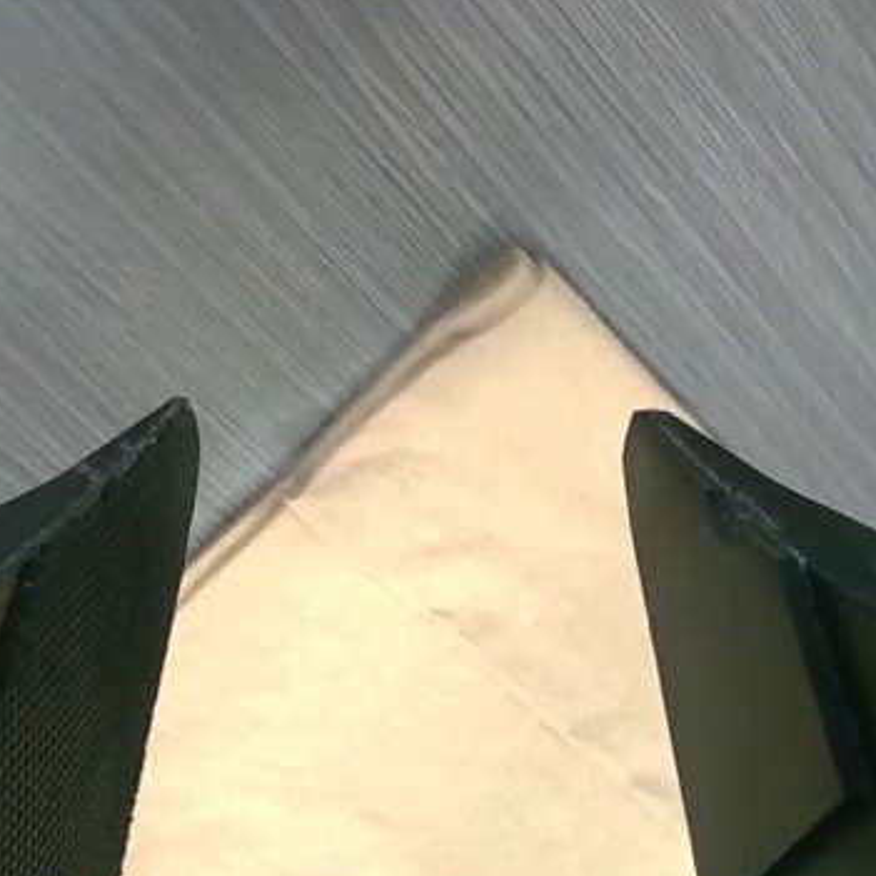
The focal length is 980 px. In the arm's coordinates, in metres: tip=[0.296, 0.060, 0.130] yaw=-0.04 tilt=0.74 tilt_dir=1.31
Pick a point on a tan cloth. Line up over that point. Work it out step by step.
Tan cloth: at (408, 712)
Where the gripper would land: (338, 312)
Error right in the image ~ 0.019 m
Error up in the image ~ -0.120 m
Image right, in the arm's axes = (cos(yaw), sin(yaw)) = (cos(-0.04), sin(-0.04)) = (0.999, -0.040)
Image up, in the arm's axes = (-sin(yaw), cos(yaw)) = (0.040, 0.999)
Move = error right * image right + error up * image up = 0.019 * (0.999, -0.040) + (-0.120) * (0.040, 0.999) = (0.014, -0.121) m
Goal = tip + move = (0.296, 0.060) + (0.014, -0.121) = (0.310, -0.061) m
Length of the move = sqrt(0.014**2 + (-0.121)**2) = 0.122 m
Lined up before moving (within 0.02 m)? 0.122 >= 0.02, so no
